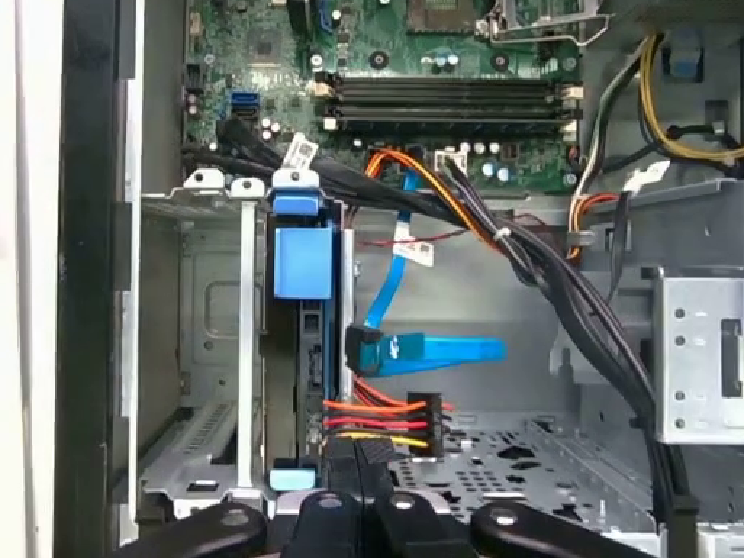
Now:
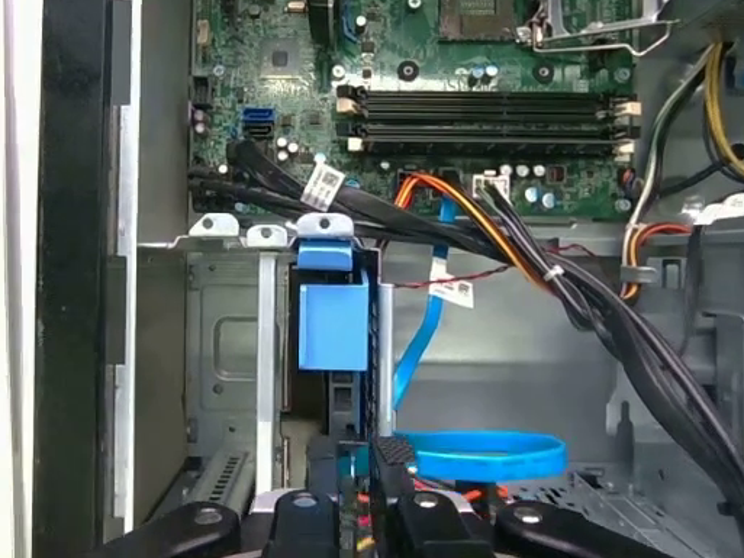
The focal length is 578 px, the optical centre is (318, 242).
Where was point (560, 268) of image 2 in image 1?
[507, 230]
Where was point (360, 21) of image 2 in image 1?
[335, 15]
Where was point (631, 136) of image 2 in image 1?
[575, 117]
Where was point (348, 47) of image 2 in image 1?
[325, 38]
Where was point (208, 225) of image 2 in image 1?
[199, 178]
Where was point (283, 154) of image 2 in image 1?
[267, 133]
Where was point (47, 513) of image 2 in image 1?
[66, 411]
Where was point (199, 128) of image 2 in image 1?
[192, 110]
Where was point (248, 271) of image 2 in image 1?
[236, 240]
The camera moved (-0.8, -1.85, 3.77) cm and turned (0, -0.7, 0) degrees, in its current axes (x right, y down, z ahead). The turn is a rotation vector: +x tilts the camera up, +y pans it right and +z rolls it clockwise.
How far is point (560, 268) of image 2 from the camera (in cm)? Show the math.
Same point in image 1: (507, 230)
Lens distortion: small
Without the rotation = (507, 230) rotated by (0, 0.7, 0) degrees = (515, 230)
Disparity in x = 515 - 560 = -45 px
Pixels from centre = 515 - 318 = 197 px
Depth = (focal length × move right - pixels from centre × move ahead) / disparity = (578 × (-0.8) - 197 × 3.77) / (-45) = (-462.4 - 742.69) / (-45) = -1205.09 / (-45) = 26.8 cm
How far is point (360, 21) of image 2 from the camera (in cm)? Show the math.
Same point in image 1: (335, 15)
Lens distortion: small
Without the rotation = (335, 15) rotated by (0, 0.7, 0) degrees = (342, 15)
Disparity in x = 342 - 360 = -18 px
Pixels from centre = 342 - 318 = 24 px
Depth = (focal length × move right - pixels from centre × move ahead) / disparity = (578 × (-0.8) - 24 × 3.77) / (-18) = (-462.4 - 90.48) / (-18) = -552.88 / (-18) = 30.7 cm
